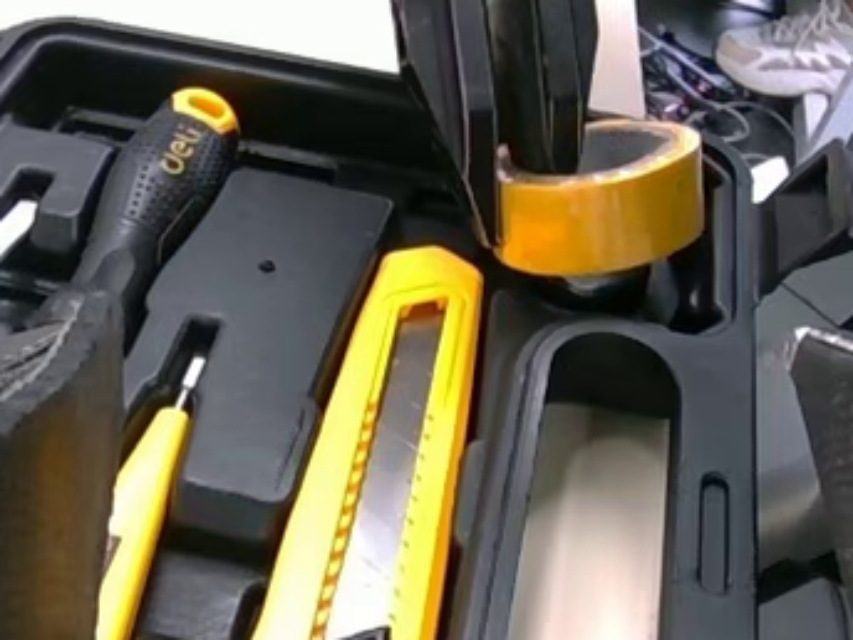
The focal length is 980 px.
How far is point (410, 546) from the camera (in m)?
0.17
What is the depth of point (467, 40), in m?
0.19
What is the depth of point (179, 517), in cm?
18.2
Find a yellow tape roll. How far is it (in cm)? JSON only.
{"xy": [628, 209], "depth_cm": 19.8}
